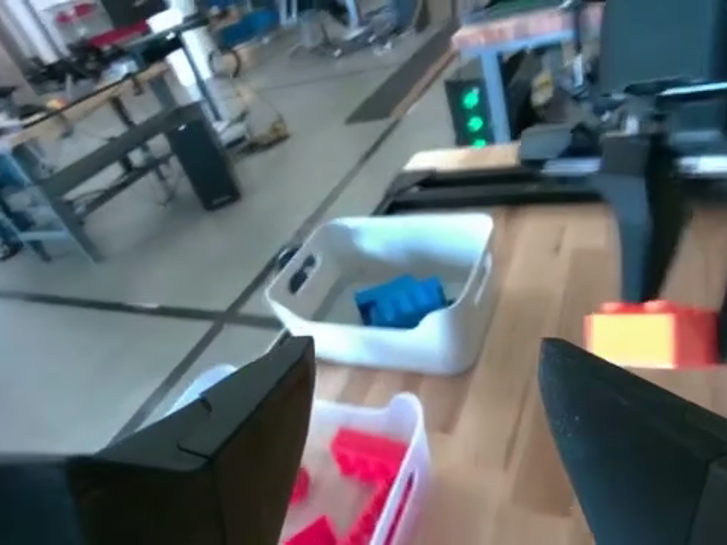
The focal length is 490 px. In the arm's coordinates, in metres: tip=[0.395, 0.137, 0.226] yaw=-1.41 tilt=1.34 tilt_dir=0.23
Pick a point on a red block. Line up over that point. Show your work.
Red block: at (368, 454)
Spot straight below the gripper: below the image
Offset right in the image ≈ -0.089 m
Offset up in the image ≈ 0.137 m
Image right, in the arm's axes = (cos(yaw), sin(yaw)) = (cos(-1.41), sin(-1.41)) = (0.160, -0.987)
Image up, in the arm's axes = (-sin(yaw), cos(yaw)) = (0.987, 0.160)
Move = offset right × image right + offset up × image up = -0.089 × (0.160, -0.987) + 0.137 × (0.987, 0.160) = (0.121, 0.110) m
New position = tip + move = (0.395, 0.137) + (0.121, 0.110) = (0.516, 0.247) m
Distance to move = √(0.121² + 0.110²) = 0.164 m
Lined up to begin with (within 0.02 m)? 0.164 ≥ 0.02, so no
